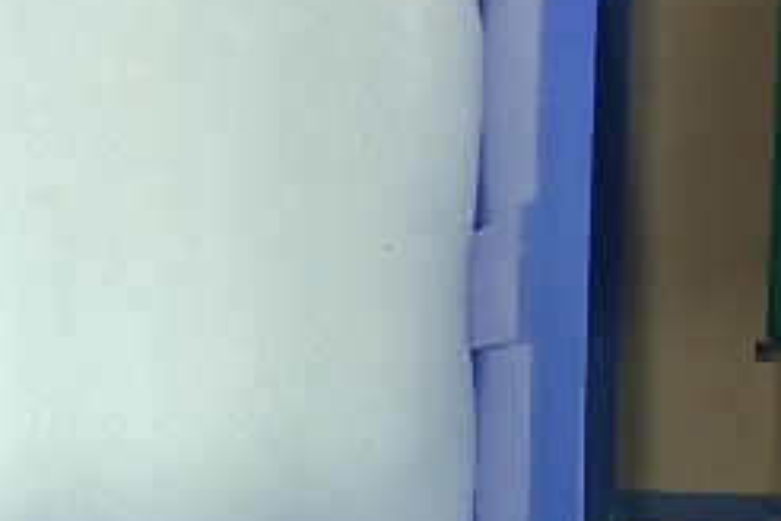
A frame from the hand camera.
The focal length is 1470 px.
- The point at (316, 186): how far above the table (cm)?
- 3 cm
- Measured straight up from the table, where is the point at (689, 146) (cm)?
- 0 cm
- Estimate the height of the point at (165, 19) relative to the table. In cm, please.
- 3 cm
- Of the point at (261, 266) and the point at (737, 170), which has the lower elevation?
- the point at (737, 170)
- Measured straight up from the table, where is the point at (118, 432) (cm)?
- 3 cm
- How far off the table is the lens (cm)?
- 45 cm
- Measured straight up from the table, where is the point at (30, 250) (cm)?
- 3 cm
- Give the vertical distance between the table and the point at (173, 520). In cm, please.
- 3 cm
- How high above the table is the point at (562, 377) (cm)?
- 14 cm
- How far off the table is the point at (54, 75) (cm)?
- 3 cm
